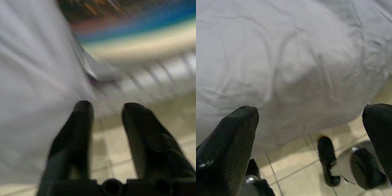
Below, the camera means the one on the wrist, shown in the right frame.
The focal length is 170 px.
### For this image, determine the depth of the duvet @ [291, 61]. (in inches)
9.5

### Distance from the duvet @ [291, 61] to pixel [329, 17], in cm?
10.3

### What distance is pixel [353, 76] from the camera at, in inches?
11.0

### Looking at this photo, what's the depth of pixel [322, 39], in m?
0.254

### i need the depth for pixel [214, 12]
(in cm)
21.8

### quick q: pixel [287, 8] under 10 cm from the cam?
no

